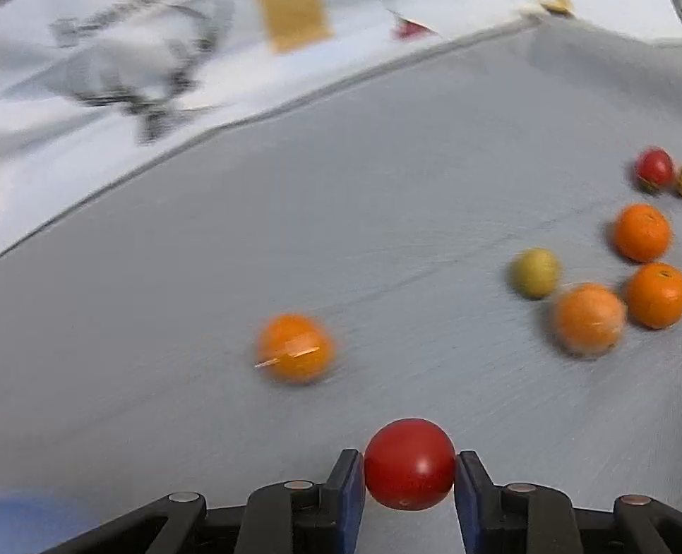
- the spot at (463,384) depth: 27 centimeters
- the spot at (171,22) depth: 46 centimeters
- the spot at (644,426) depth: 23 centimeters
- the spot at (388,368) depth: 28 centimeters
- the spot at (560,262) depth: 31 centimeters
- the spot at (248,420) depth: 28 centimeters
